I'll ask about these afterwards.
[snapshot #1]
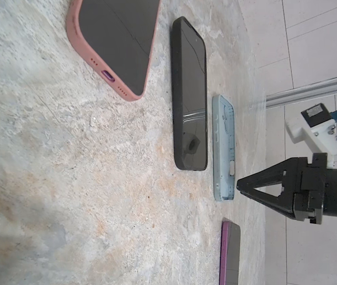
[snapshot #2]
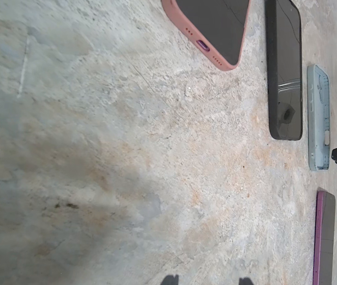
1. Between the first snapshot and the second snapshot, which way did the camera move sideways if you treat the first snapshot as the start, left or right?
left
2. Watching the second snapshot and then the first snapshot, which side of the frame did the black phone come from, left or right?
right
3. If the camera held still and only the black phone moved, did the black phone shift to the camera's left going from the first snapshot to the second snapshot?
no
